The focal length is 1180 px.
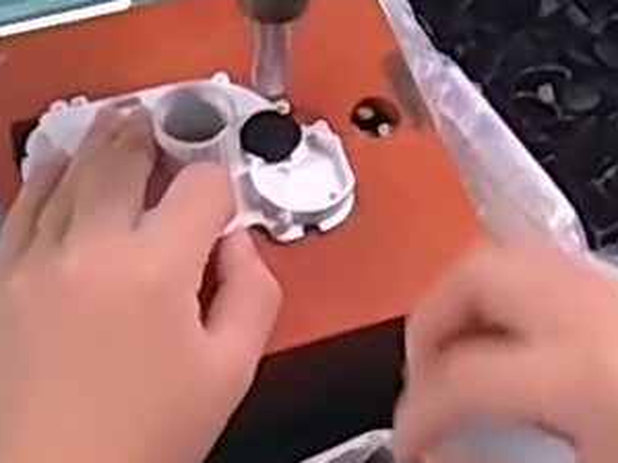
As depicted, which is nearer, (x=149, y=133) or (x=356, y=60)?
(x=149, y=133)

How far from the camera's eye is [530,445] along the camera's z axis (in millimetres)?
295

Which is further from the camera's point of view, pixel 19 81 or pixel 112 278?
pixel 19 81

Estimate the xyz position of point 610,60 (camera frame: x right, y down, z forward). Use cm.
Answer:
(12.7, -7.1, 48.9)

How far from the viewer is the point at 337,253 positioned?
386 mm

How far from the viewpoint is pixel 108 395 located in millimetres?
324

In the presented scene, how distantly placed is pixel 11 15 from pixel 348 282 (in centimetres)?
23.4

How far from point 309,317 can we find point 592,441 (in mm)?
112

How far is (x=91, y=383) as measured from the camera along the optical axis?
12.74 inches

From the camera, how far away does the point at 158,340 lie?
12.89 inches

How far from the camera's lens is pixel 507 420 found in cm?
29.8

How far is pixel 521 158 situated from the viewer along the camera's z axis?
42.0cm

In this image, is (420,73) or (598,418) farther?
(420,73)

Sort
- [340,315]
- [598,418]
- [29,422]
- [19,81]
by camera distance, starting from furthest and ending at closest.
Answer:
[19,81] → [340,315] → [29,422] → [598,418]

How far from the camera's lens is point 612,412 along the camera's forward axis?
28.5 cm

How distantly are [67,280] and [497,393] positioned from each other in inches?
4.73

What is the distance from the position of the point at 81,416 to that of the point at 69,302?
0.100 feet

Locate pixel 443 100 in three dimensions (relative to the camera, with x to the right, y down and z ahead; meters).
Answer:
(0.050, -0.049, 0.437)

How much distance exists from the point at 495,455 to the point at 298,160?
0.446 feet

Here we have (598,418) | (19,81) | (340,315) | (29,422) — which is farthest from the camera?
(19,81)

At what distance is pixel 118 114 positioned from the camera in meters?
0.400

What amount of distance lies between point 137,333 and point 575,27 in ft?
0.831

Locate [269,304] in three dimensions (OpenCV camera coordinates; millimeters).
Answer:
(-12, 22, 355)
